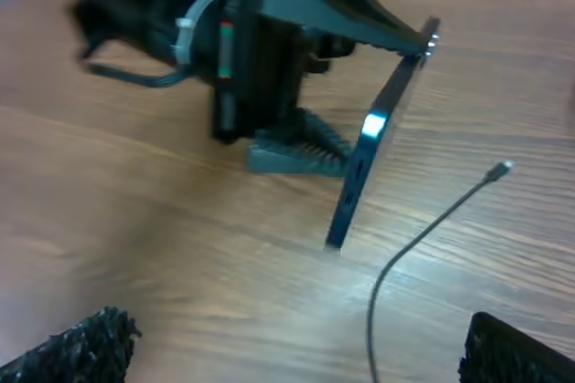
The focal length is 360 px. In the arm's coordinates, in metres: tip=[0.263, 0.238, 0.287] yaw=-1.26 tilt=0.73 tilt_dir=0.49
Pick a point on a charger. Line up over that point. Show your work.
Charger: at (416, 239)
Going straight down, the gripper lands at: (347, 310)
Offset right in the picture ≈ 0.074 m
Offset up in the picture ≈ 0.072 m
Picture right, in the arm's axes = (cos(yaw), sin(yaw)) = (cos(-1.26), sin(-1.26)) = (0.306, -0.952)
Picture up, in the arm's axes = (-sin(yaw), cos(yaw)) = (0.952, 0.306)
Move = offset right × picture right + offset up × picture up = 0.074 × (0.306, -0.952) + 0.072 × (0.952, 0.306) = (0.091, -0.048) m
New position = tip + move = (0.263, 0.238) + (0.091, -0.048) = (0.354, 0.190) m
Distance to move = √(0.091² + (-0.048)²) = 0.103 m
Lined up before the move (within 0.02 m)? 0.103 ≥ 0.02, so no
